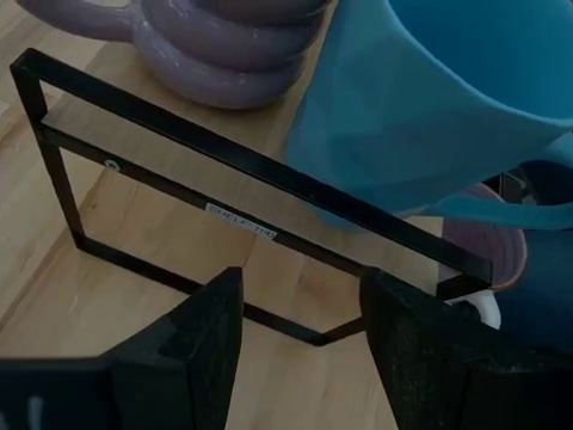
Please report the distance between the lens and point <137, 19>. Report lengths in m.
0.162 m

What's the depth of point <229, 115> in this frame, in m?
0.192 m

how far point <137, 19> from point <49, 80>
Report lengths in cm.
4.9 cm

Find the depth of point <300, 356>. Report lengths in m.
0.310 m

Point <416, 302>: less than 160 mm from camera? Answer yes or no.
yes

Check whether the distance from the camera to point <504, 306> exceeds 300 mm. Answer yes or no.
yes

